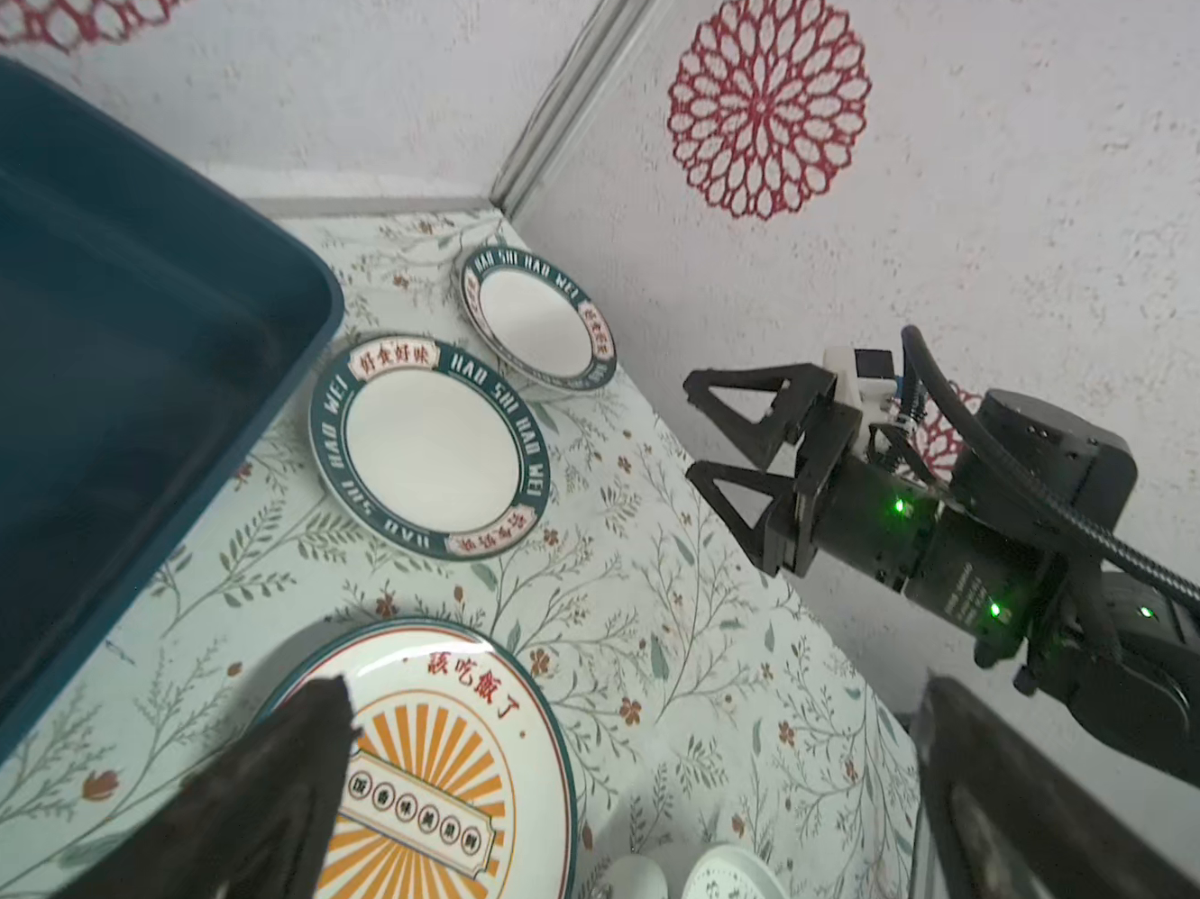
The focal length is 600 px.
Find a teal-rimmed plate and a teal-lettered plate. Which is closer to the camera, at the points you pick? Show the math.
Teal-rimmed plate: pixel (457, 818), depth: about 31.2 cm
Teal-lettered plate: pixel (426, 440), depth: about 44.8 cm
Comparison: 31.2 < 44.8
Answer: teal-rimmed plate
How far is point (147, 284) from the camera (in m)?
0.374
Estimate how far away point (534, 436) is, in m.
0.502
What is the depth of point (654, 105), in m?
0.672
